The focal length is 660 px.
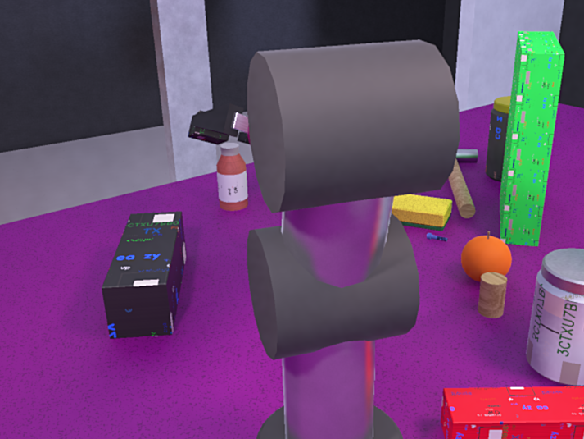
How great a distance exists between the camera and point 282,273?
0.436 m

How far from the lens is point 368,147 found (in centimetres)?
36.1

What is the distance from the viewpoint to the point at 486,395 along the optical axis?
588 millimetres

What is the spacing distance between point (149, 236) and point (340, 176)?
1.733 feet

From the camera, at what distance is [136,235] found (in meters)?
0.853

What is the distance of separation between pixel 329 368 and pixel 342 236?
117 mm

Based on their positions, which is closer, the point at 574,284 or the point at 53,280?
the point at 574,284

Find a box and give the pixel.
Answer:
[529,135]

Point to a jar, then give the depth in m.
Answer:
[576, 316], 0.620 m

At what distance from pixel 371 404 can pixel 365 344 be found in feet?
0.211

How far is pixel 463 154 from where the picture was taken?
1265 mm

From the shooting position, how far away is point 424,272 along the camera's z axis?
881 mm

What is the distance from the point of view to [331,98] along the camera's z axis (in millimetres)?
355

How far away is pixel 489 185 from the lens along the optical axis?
3.834 ft

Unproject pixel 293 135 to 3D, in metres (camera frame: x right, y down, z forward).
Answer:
(0.001, -0.044, 0.349)

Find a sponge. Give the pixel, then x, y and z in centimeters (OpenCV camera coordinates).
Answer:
[422, 211], at (19.9, -1.3, 100.0)

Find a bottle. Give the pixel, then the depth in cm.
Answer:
(232, 178), 107.2 cm

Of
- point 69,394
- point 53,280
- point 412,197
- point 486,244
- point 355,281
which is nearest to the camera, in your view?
point 355,281

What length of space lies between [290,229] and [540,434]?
30.7 centimetres

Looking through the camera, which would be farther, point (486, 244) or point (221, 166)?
point (221, 166)

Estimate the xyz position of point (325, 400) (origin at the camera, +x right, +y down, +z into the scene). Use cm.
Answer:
(2.5, 13.5, 48.9)
